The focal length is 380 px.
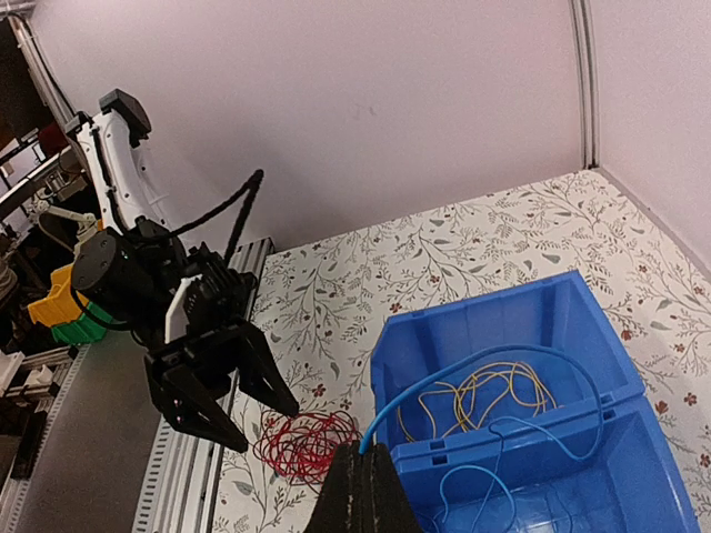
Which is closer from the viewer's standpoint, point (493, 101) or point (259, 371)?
point (259, 371)

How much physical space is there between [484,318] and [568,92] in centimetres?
55.3

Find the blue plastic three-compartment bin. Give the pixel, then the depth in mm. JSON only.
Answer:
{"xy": [478, 303], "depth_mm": 356}

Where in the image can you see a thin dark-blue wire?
(502, 443)

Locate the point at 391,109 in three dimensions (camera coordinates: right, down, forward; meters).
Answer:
(0.064, -0.286, 0.658)

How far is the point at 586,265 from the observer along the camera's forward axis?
481 millimetres

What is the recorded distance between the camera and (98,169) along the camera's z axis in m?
0.37

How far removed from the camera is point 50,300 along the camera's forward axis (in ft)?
2.05

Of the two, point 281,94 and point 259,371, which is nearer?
point 259,371

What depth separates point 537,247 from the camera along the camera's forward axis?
54.5cm

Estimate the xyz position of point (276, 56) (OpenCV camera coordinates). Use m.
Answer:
(-0.142, -0.366, 0.588)

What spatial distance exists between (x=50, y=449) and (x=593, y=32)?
1.29 m

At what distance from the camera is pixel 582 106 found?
0.63m

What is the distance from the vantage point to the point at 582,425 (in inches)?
9.03

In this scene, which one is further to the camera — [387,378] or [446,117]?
[446,117]

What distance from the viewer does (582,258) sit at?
0.49m

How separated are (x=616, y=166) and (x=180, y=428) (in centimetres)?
81.2

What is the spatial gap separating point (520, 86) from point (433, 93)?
173 mm

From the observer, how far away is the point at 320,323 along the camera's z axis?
567 millimetres
